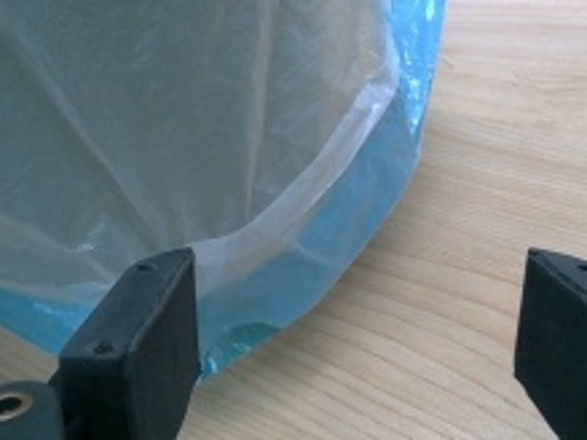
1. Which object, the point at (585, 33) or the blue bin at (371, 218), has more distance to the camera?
the point at (585, 33)
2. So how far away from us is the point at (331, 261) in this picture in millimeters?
208 mm
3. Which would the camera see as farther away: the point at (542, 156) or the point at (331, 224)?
the point at (542, 156)
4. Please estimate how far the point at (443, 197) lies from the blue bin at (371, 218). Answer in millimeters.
49 mm
